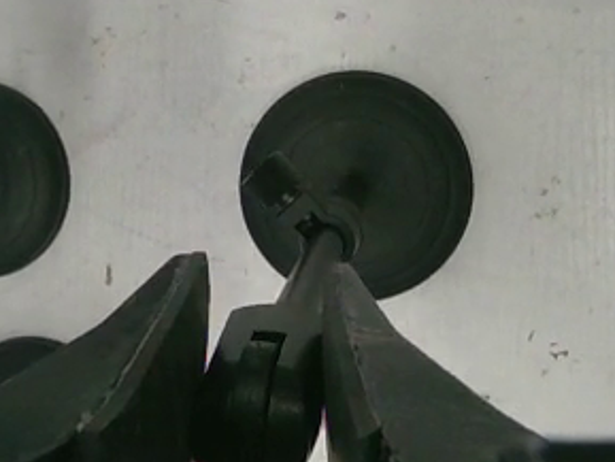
the point at column 279, row 145 depth value:
42cm.
more remote of the point at column 326, row 69 and the point at column 152, row 294:
The point at column 326, row 69.
distance from the point at column 326, row 69 to the point at column 109, row 424:
36cm.
camera range to the point at column 350, row 401:
9cm.
measured depth of the point at column 164, row 277:
13cm.
distance from camera to the point at column 109, row 424:
8cm.
